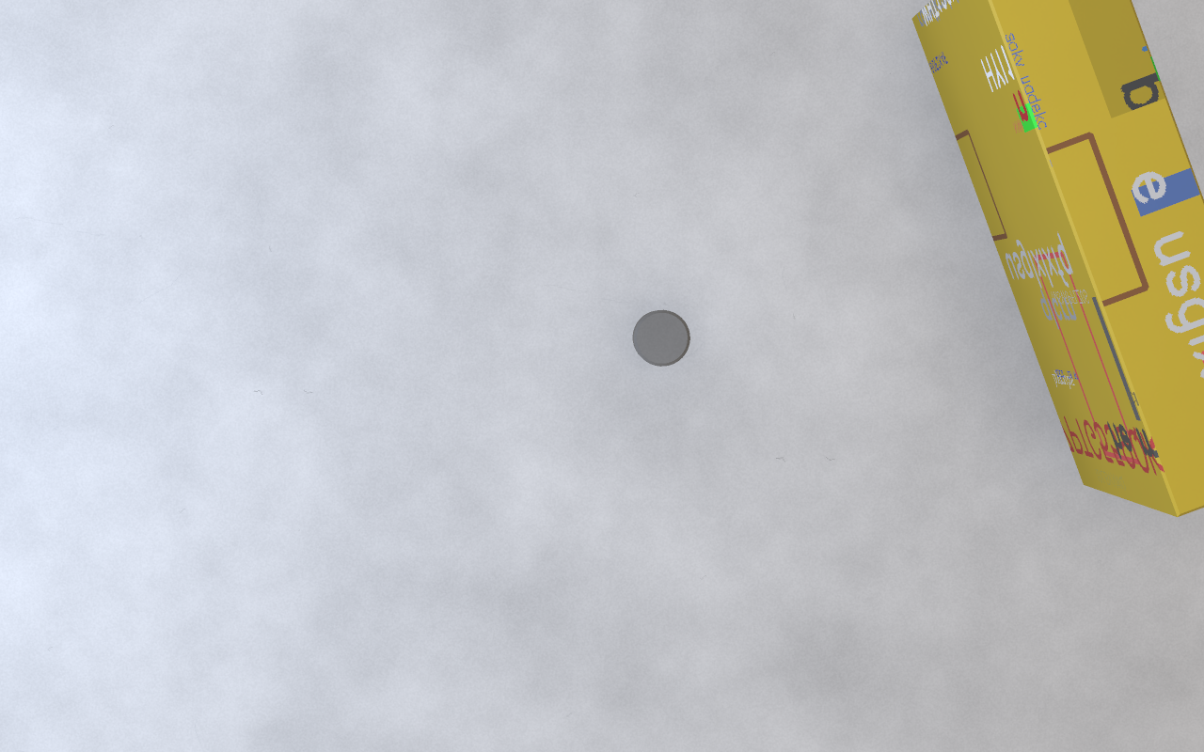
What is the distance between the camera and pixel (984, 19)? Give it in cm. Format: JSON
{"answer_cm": 49.7}
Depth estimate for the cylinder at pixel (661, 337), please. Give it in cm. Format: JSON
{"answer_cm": 56.1}
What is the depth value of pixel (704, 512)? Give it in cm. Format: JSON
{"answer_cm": 58.9}
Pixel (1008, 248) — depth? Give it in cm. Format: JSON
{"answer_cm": 56.8}
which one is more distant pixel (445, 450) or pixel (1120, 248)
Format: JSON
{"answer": "pixel (445, 450)"}
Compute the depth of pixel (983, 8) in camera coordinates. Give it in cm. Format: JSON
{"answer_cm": 49.4}
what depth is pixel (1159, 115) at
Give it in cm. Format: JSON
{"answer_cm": 48.6}
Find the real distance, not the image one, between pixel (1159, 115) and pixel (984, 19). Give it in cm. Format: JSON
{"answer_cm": 5.9}
